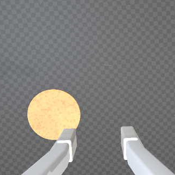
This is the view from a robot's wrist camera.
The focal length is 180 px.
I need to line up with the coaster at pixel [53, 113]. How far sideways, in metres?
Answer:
Left by 0.092 metres.
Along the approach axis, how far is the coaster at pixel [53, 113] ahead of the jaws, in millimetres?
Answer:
205 millimetres.
